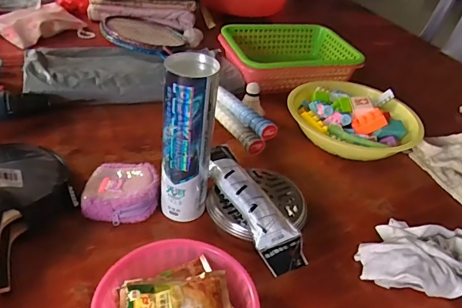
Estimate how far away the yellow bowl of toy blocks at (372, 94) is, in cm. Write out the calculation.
Edges: (286, 98), (420, 142)
True span ~ 27.3 cm
Span in pixels = sqrt((420 - 286)**2 + (142 - 98)**2) = 141 px
Focal length ~ 410 px
Distance from the camera = focal length * true span / span in pixels = 410 * 27.3 / 141 = 79.4 cm
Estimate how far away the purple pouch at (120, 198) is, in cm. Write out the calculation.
Edges: (81, 195), (158, 195)
True span ~ 11.3 cm
Span in pixels = 158 - 81 = 77 px
Distance from the camera = focal length * true span / span in pixels = 410 * 11.3 / 77 = 60.2 cm
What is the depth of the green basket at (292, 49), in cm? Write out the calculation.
Edges: (230, 46), (353, 46)
True span ~ 29.6 cm
Span in pixels = 353 - 230 = 123 px
Distance from the camera = focal length * true span / span in pixels = 410 * 29.6 / 123 = 98.7 cm
